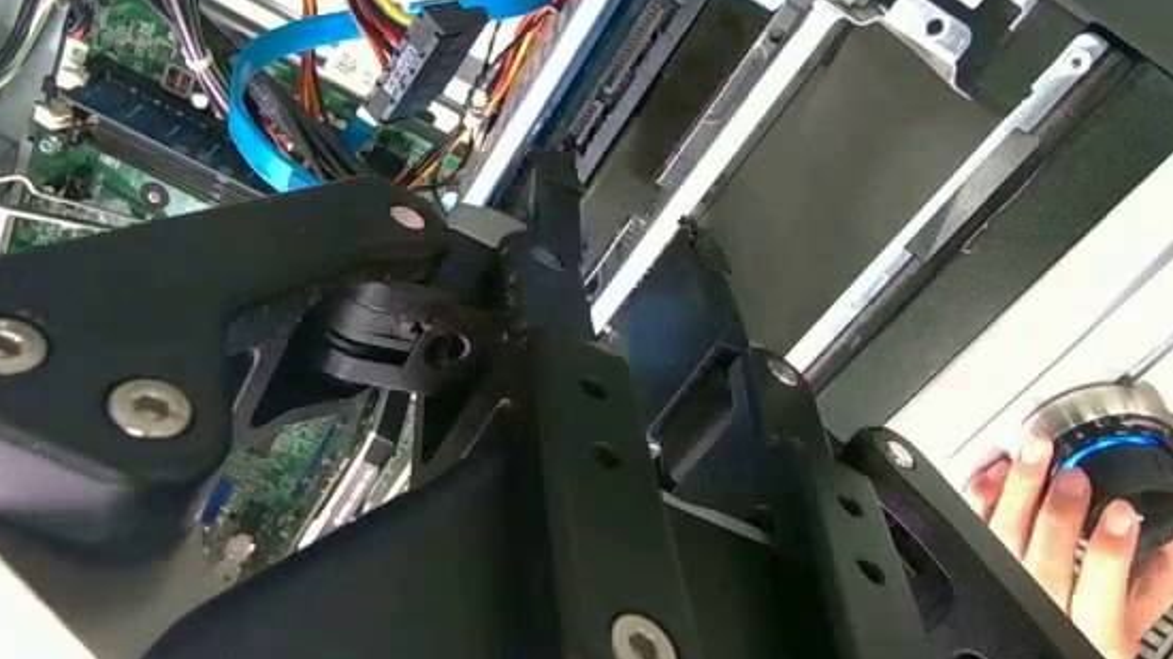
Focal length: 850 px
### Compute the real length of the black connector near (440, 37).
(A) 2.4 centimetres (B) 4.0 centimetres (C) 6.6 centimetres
A

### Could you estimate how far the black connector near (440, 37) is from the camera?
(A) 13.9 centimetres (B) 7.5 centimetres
A

